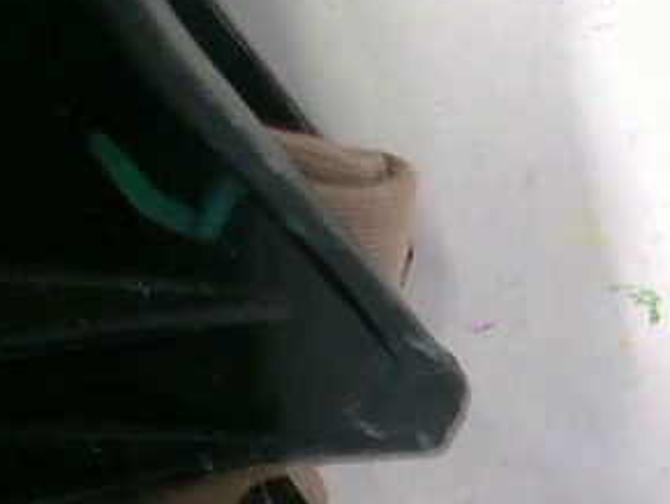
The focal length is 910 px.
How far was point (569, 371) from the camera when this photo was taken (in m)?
0.19

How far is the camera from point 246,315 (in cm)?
10.0

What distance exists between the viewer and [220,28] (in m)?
0.13

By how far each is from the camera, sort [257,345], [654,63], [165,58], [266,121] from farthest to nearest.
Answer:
[654,63] > [266,121] > [257,345] > [165,58]

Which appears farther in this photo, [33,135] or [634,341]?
[634,341]

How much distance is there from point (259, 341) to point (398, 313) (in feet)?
0.06

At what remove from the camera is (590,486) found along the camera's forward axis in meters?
0.19

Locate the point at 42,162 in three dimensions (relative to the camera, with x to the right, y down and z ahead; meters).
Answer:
(-0.027, -0.008, 0.084)

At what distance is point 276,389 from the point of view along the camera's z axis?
108mm

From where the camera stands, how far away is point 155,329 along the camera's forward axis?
0.10 meters

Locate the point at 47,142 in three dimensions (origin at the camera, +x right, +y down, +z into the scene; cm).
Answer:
(-2.7, -1.0, 8.2)

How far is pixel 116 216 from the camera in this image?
89 mm

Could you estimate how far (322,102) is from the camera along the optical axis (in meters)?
0.18

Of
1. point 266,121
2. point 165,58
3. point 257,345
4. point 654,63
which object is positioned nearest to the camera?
point 165,58

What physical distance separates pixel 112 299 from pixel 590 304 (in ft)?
0.37

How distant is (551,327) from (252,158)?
10.9 cm

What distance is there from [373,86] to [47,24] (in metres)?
0.10

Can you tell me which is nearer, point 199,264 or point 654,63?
point 199,264

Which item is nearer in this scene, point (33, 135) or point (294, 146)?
point (33, 135)

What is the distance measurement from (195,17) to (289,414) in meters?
0.06

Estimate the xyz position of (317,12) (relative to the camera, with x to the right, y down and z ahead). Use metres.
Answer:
(-0.004, -0.044, 0.174)

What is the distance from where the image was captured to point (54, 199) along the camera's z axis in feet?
0.28

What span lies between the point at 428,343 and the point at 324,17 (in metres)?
0.08
